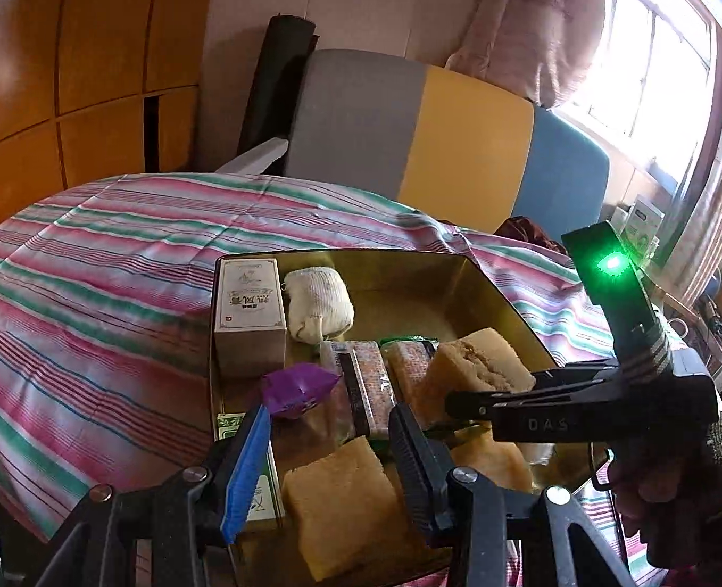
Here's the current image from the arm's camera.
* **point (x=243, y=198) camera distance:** 491 mm
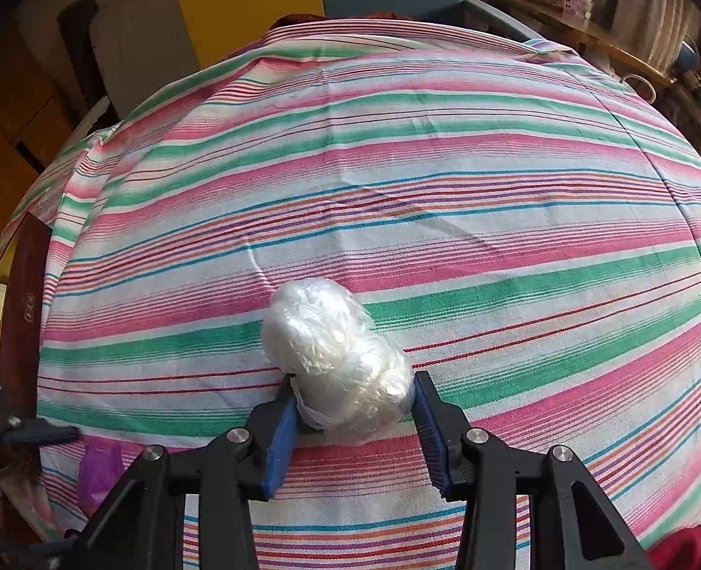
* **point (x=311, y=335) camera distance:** 93 mm
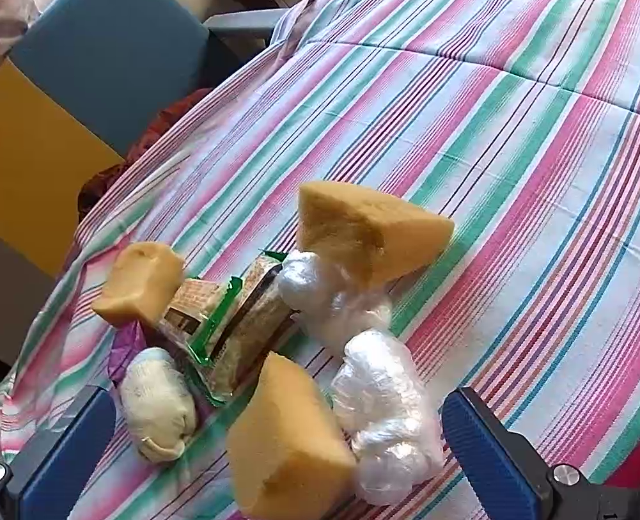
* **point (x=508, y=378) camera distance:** 162 mm
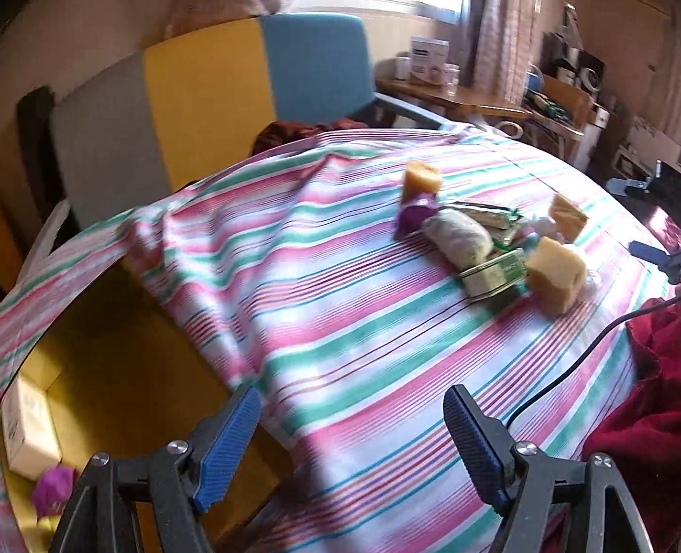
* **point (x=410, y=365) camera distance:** 221 mm
